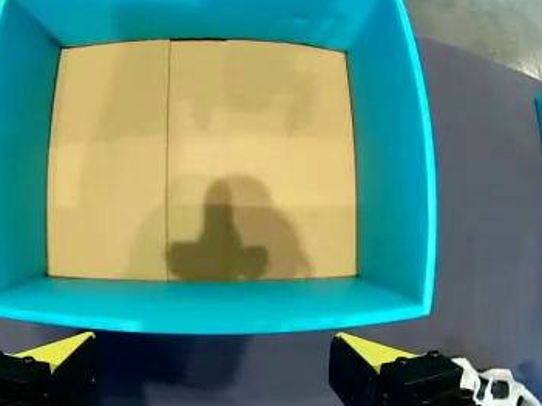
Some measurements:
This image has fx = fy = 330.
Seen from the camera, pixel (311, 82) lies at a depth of 363 mm.
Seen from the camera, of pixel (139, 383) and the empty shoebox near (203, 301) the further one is pixel (139, 383).
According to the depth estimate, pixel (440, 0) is 1183 mm from the camera.
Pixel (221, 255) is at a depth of 337 mm.
